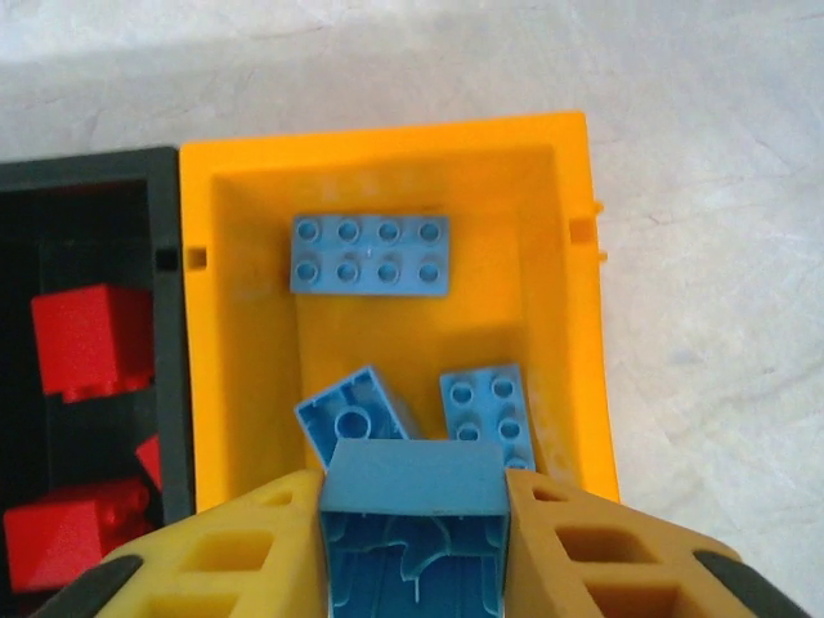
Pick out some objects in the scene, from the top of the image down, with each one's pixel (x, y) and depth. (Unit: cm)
- yellow plastic bin: [519, 201], 19.8 cm
- black plastic bin: [66, 223], 19.8 cm
- red toy brick: [97, 340], 19.8 cm
- red toy brick: [148, 452], 21.0 cm
- red toy brick: [52, 540], 19.7 cm

